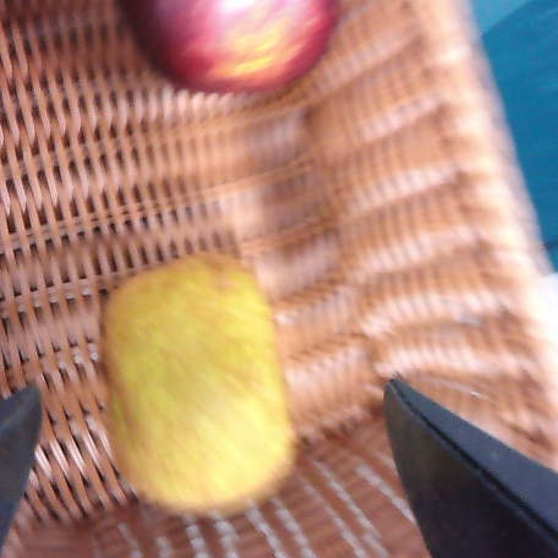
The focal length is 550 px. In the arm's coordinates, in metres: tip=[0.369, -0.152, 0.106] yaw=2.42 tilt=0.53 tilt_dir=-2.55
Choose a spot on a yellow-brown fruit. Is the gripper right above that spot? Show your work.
Yellow-brown fruit: at (196, 381)
Where the gripper would land: (209, 392)
Offset right in the image ≈ -0.003 m
Offset up in the image ≈ 0.003 m
Image right, in the arm's axes = (cos(yaw), sin(yaw)) = (cos(2.42), sin(2.42)) = (-0.751, 0.661)
Image up, in the arm's axes = (-sin(yaw), cos(yaw)) = (-0.661, -0.751)
Move = offset right * image right + offset up * image up = -0.003 * (-0.751, 0.661) + 0.003 * (-0.661, -0.751) = (0.000, -0.004) m
Goal = tip + move = (0.369, -0.152) + (0.000, -0.004) = (0.369, -0.156) m
Length of the move = sqrt(0.000^2 + (-0.004)^2) = 0.004 m
Lined up (within 0.02 m)? 0.004 < 0.02, so yes
